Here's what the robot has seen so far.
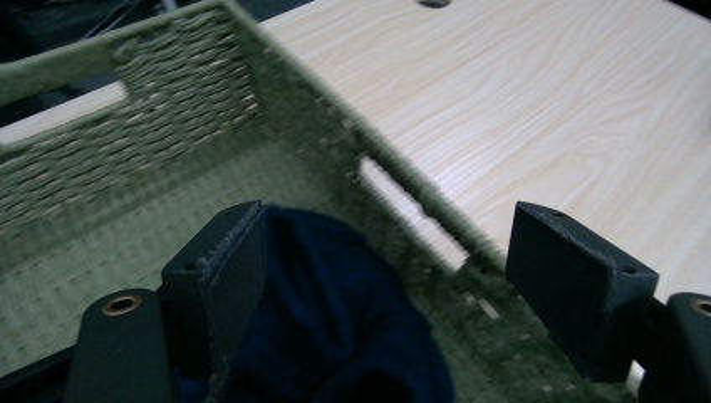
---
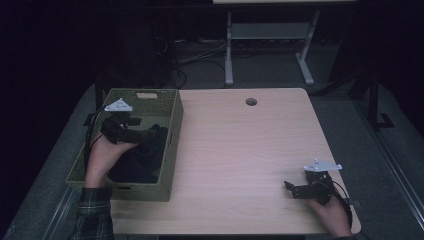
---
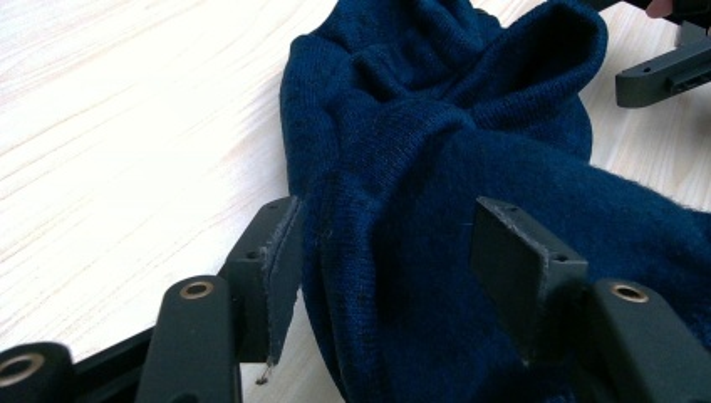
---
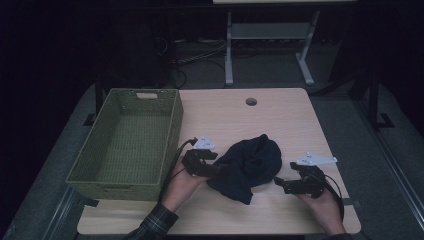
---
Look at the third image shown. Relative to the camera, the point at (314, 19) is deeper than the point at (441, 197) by 140 millimetres.
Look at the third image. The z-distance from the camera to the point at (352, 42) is 198 millimetres.
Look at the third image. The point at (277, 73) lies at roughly 234 millimetres from the camera.
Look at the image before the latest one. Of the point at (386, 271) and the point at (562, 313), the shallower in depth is the point at (562, 313).
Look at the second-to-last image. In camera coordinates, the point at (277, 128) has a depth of 211 millimetres.
